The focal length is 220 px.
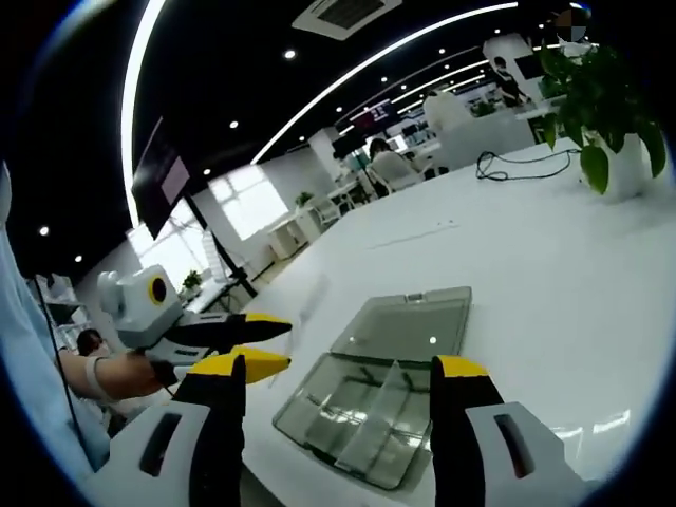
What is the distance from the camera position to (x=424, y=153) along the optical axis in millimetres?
2279

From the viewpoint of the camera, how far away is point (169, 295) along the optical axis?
17.4cm

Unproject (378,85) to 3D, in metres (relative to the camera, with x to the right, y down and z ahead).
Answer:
(0.925, -4.047, 4.001)

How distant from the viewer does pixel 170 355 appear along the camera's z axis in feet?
0.435

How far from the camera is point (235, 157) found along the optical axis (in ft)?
14.545

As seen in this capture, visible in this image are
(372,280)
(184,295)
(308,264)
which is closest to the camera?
(372,280)

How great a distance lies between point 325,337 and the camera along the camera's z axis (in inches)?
14.58

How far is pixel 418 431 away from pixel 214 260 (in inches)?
37.80

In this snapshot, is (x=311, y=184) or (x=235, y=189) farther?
(x=311, y=184)

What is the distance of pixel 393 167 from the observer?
6.305ft

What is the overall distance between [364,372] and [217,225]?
5.058 m

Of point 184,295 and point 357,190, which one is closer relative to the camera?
point 184,295

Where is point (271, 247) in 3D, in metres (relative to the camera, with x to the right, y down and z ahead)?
(-1.569, -0.259, 5.088)

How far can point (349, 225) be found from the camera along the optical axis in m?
1.037

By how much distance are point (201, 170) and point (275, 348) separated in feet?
16.357

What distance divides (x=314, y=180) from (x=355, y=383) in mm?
6337

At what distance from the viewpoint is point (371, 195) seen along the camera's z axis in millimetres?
4097

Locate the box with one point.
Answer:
(370,407)
